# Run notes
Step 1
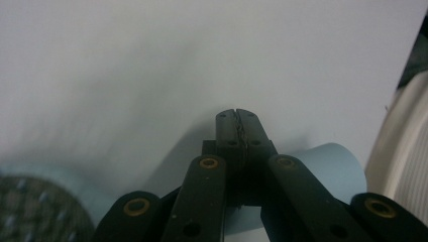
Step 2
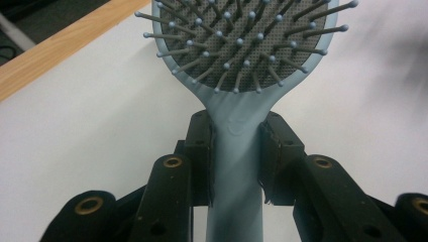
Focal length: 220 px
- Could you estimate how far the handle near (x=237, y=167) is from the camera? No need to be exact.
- About 3 inches
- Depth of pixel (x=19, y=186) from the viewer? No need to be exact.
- About 9 inches
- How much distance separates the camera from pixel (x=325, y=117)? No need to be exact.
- About 10 inches
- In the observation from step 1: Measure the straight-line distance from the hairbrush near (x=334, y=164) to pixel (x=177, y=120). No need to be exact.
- About 3 inches
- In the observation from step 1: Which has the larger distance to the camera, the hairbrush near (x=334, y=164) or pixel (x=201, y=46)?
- Pixel (x=201, y=46)
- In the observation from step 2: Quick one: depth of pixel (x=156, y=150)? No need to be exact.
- About 10 inches
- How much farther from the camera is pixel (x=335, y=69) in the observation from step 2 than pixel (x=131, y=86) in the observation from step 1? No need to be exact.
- 7 inches
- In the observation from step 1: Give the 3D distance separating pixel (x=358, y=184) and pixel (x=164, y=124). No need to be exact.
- About 4 inches
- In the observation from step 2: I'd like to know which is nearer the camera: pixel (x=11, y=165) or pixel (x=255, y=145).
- Pixel (x=255, y=145)
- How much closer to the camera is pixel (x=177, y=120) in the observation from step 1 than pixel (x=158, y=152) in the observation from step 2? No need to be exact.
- 5 inches
